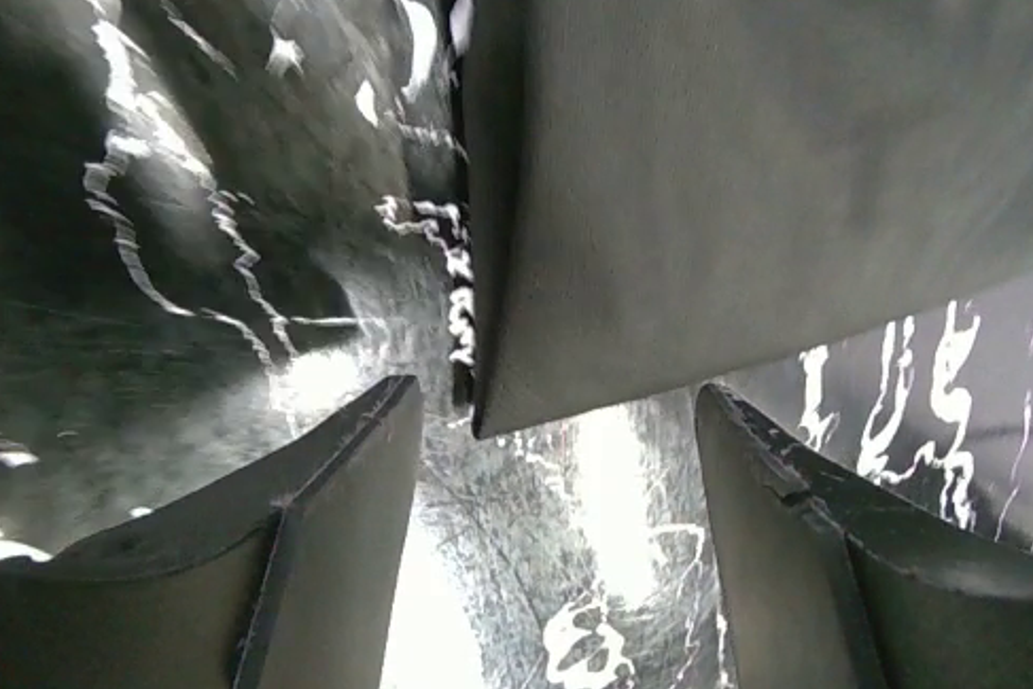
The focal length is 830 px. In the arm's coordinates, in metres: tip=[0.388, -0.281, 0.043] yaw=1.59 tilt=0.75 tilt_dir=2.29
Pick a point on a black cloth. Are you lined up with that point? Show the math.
Black cloth: pixel (809, 34)
Spot straight below the gripper: (476, 343)
Error right in the image ≈ 0.085 m
Error up in the image ≈ 0.057 m
Image right, in the arm's axes = (cos(yaw), sin(yaw)) = (cos(1.59), sin(1.59)) = (-0.019, 1.000)
Image up, in the arm's axes = (-sin(yaw), cos(yaw)) = (-1.000, -0.019)
Move = error right * image right + error up * image up = 0.085 * (-0.019, 1.000) + 0.057 * (-1.000, -0.019) = (-0.059, 0.084) m
New position = tip + move = (0.388, -0.281) + (-0.059, 0.084) = (0.329, -0.197) m
Distance to move = sqrt((-0.059)^2 + 0.084^2) = 0.103 m
Lined up (within 0.02 m)? 0.103 >= 0.02, so no
